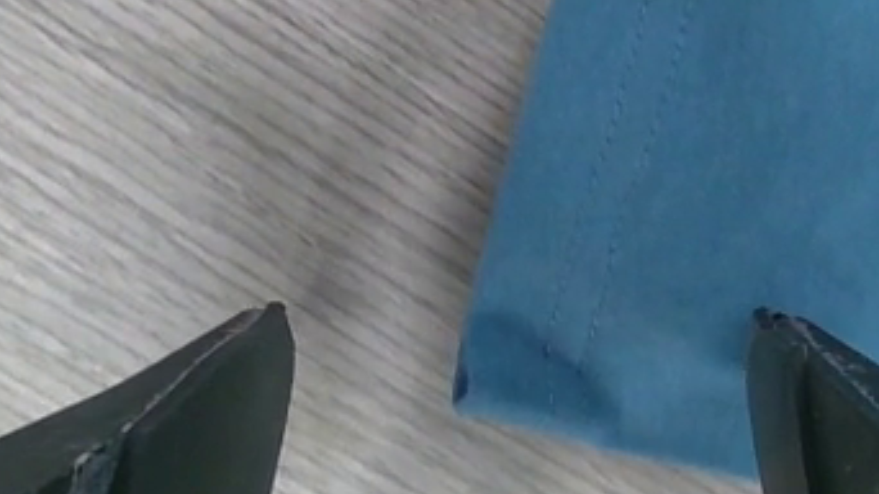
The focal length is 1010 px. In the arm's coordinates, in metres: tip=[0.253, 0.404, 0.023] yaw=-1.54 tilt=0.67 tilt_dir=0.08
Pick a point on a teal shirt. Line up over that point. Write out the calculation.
Teal shirt: at (561, 376)
Where the gripper would land: (521, 328)
Error right in the picture ≈ 0.006 m
Error up in the picture ≈ -0.008 m
Picture right, in the arm's axes = (cos(yaw), sin(yaw)) = (cos(-1.54), sin(-1.54)) = (0.031, -1.000)
Picture up, in the arm's axes = (-sin(yaw), cos(yaw)) = (1.000, 0.031)
Move = error right × picture right + error up × picture up = 0.006 × (0.031, -1.000) + (-0.008) × (1.000, 0.031) = (-0.008, -0.006) m
New position = tip + move = (0.253, 0.404) + (-0.008, -0.006) = (0.245, 0.398) m
Length of the move = √((-0.008)² + (-0.006)²) = 0.010 m
Lined up to begin with (within 0.02 m)? 0.010 < 0.02, so yes
